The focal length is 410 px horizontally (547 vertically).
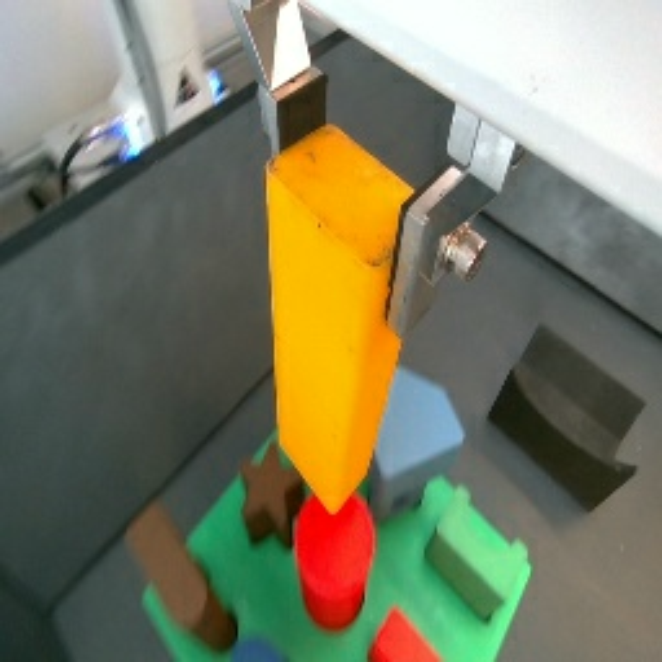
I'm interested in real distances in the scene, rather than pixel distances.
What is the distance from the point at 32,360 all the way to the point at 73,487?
0.311ft

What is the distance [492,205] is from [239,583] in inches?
20.29

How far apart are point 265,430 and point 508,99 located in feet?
1.344

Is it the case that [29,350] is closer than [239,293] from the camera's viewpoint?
Yes

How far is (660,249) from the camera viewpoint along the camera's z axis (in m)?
0.503

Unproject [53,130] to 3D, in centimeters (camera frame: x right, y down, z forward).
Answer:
(-47.0, -26.5, 69.7)

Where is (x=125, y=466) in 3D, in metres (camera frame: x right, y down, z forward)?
(-0.195, 0.099, 0.397)

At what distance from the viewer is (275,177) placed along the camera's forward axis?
0.446 ft

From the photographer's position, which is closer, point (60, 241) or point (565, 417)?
point (60, 241)

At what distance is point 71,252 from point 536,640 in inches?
19.53

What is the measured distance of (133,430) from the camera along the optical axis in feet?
1.314

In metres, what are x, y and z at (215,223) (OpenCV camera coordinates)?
(-0.116, -0.090, 0.440)

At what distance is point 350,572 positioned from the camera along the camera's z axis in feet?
0.802

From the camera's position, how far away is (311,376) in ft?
0.580

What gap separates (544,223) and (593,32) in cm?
57.6

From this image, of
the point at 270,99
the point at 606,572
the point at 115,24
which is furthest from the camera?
the point at 115,24

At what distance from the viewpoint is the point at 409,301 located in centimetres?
11.9

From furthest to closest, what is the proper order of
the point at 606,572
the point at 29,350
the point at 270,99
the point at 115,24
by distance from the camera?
the point at 115,24 → the point at 606,572 → the point at 29,350 → the point at 270,99

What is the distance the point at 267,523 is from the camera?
13.04 inches

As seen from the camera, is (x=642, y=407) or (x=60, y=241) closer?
(x=60, y=241)

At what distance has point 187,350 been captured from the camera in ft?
1.401

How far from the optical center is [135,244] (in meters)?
0.397

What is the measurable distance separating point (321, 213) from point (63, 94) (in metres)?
0.791
